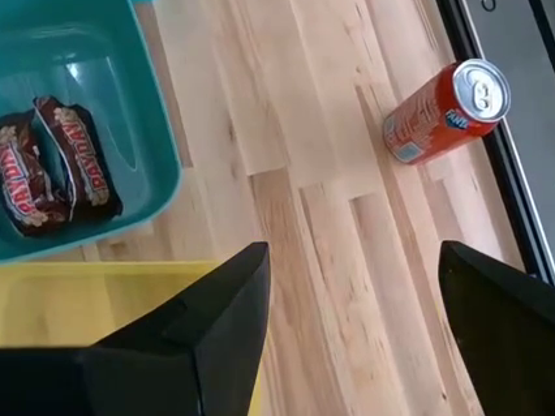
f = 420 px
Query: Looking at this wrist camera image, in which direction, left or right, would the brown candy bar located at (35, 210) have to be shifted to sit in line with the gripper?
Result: Right
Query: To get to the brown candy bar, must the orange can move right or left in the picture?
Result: Left
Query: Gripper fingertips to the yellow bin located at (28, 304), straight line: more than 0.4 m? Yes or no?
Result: No
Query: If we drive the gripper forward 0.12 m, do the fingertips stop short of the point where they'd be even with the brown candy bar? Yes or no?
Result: Yes
